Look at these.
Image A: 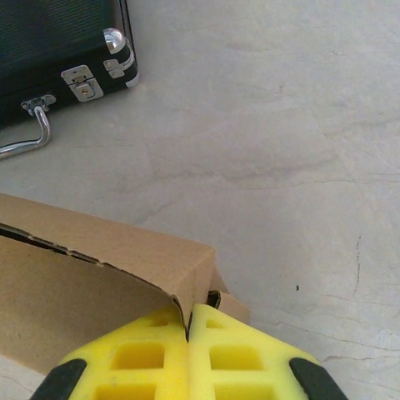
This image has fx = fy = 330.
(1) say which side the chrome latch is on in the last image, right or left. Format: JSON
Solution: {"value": "left"}
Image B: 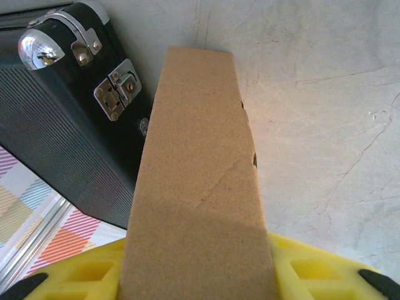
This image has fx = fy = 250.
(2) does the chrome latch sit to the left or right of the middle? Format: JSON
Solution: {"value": "left"}
